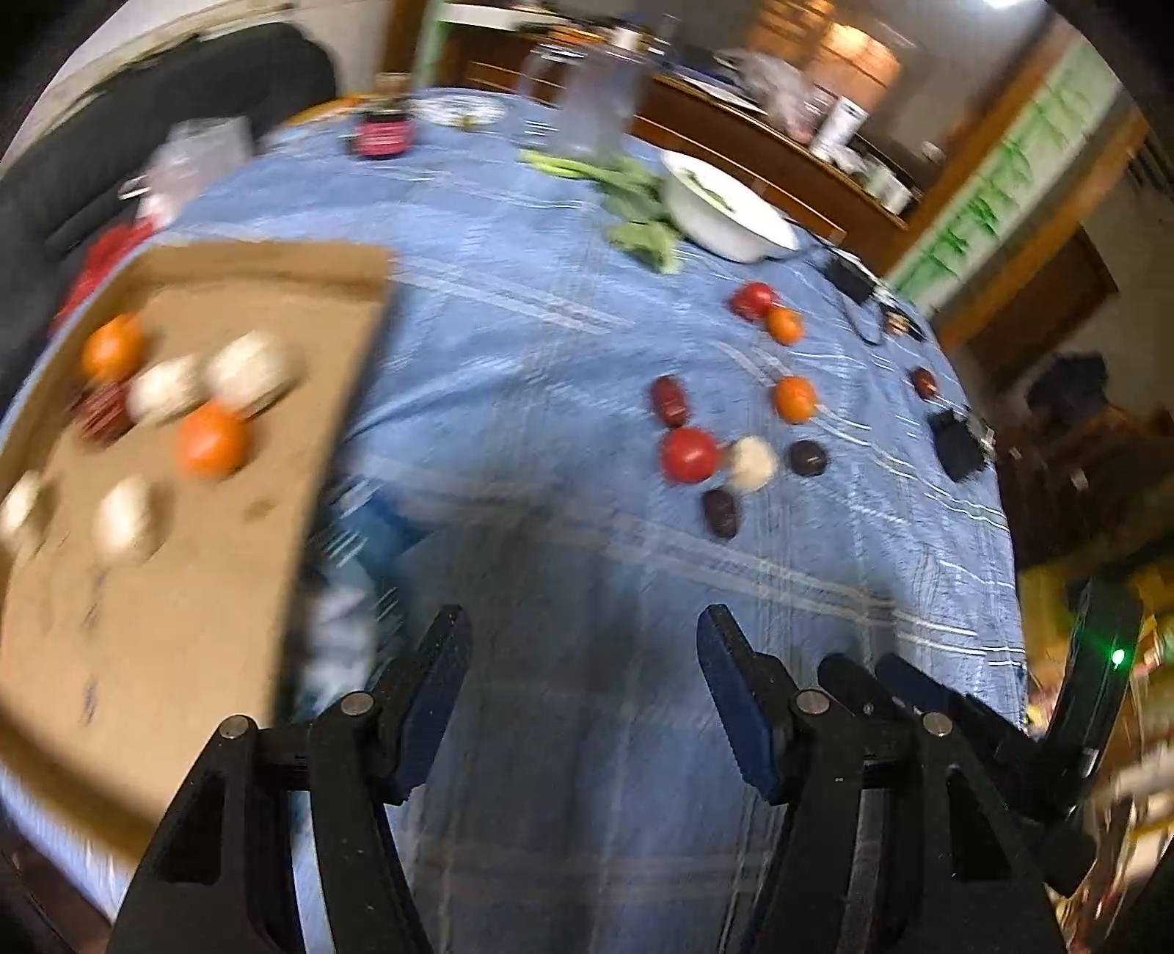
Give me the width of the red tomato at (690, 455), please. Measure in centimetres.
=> about 3cm
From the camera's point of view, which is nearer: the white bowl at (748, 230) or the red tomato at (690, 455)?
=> the red tomato
